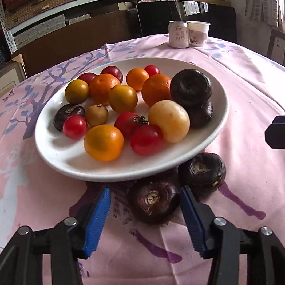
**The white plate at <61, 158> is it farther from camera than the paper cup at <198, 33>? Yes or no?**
No.

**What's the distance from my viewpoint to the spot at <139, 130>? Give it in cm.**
15.3 centimeters.

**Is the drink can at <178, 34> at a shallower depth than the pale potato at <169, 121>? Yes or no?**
No.

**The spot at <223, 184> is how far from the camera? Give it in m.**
0.136 meters.

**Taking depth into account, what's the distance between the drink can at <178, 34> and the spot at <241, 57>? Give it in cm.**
19.6 centimeters.

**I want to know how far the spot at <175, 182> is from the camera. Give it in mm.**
133 millimeters.

